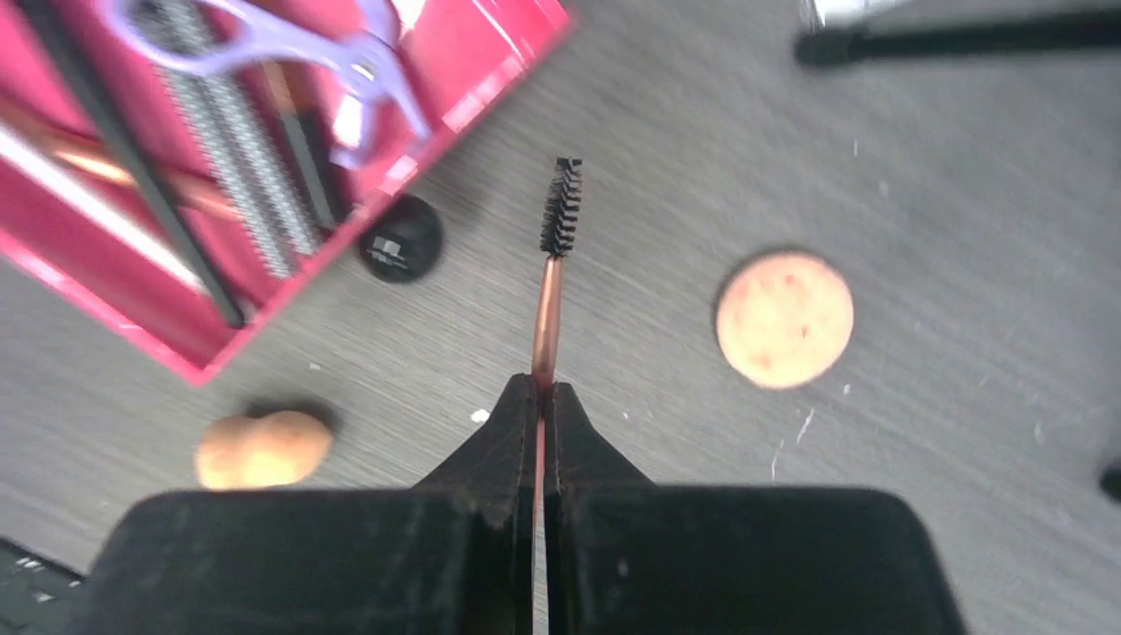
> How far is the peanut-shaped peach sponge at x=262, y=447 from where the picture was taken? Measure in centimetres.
24.8
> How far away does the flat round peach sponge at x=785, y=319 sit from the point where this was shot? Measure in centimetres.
24.9
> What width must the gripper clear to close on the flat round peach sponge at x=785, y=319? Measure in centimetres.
6.0
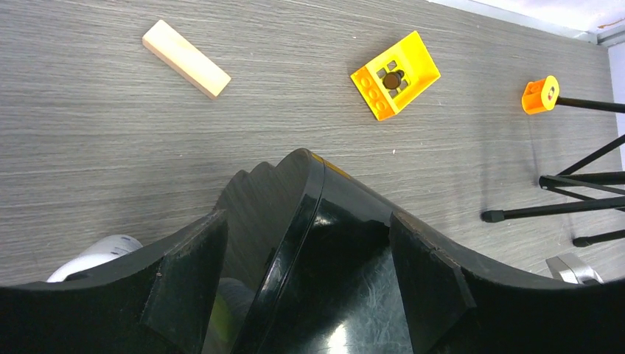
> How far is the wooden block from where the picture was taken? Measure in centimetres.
27.7
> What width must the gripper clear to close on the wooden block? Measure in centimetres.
2.7
